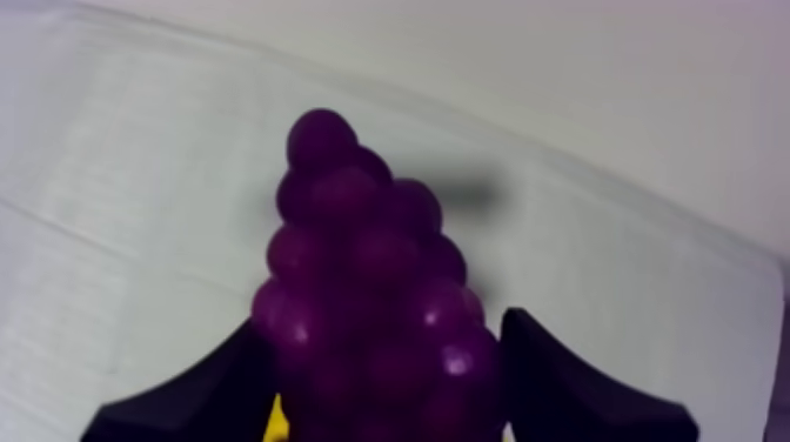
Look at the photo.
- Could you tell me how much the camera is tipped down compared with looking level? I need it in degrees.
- Approximately 77 deg
